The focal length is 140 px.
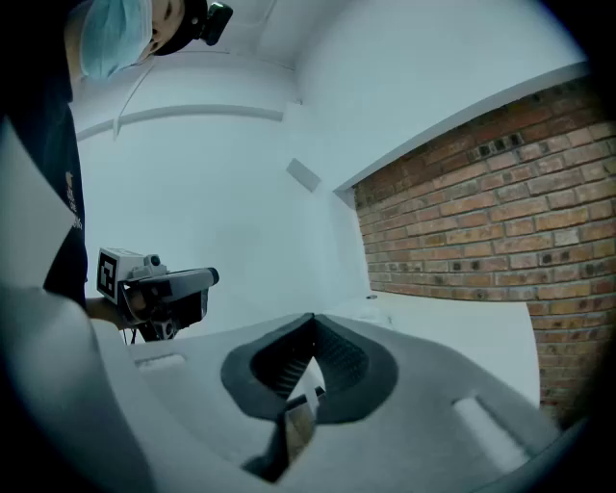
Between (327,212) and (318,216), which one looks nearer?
(327,212)

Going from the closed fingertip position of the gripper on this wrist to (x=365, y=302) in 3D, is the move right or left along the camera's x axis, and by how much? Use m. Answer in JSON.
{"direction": "right", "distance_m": 0.307}

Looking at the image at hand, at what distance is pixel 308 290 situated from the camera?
85.0 cm

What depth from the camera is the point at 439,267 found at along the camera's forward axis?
0.527 metres

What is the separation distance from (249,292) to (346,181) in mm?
814

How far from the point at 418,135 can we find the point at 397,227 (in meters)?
0.445

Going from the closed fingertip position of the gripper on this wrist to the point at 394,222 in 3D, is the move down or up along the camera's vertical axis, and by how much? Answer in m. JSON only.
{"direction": "up", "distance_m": 0.173}

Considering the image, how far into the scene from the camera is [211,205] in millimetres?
703

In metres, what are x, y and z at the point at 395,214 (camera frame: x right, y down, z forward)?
(0.447, -0.165, 0.698)

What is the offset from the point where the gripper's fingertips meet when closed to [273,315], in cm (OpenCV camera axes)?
(-19.7, 33.9, 65.3)

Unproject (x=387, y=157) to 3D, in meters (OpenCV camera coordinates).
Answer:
(0.349, -0.399, 0.558)

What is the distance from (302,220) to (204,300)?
755 millimetres

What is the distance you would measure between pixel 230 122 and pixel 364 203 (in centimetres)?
111.0

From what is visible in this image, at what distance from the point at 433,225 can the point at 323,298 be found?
0.711 metres

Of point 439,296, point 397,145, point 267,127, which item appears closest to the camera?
point 397,145

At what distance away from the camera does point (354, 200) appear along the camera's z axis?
935 millimetres

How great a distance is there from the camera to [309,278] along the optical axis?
0.861 m

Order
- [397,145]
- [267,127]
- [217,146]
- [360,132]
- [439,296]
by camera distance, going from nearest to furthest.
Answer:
1. [397,145]
2. [439,296]
3. [360,132]
4. [217,146]
5. [267,127]

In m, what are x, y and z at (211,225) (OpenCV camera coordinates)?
(-0.530, -0.105, 0.691)

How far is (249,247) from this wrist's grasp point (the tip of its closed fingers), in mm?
729

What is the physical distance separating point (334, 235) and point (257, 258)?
0.458 metres

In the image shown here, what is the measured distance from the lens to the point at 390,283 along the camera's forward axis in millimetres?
769

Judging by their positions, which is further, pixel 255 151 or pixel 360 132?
pixel 255 151

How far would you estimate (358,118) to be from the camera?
1.958ft

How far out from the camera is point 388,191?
0.710 m

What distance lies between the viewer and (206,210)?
68.9 centimetres

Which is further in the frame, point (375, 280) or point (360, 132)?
point (375, 280)
